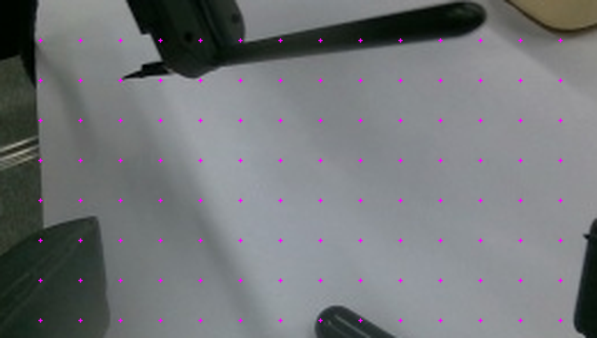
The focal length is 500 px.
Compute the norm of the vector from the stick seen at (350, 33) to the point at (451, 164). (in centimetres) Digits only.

15.5

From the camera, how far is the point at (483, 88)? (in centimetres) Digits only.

27.9

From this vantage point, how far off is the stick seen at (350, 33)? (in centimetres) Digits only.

10.4

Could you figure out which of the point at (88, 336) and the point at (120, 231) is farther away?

point at (120, 231)

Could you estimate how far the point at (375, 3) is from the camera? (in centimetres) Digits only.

35.1

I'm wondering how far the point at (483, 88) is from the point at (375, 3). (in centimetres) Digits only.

11.1

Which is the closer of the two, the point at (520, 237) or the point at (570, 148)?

point at (520, 237)

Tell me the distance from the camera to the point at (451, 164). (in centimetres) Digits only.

24.3

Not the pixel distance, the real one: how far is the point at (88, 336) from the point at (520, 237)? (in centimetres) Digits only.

18.6

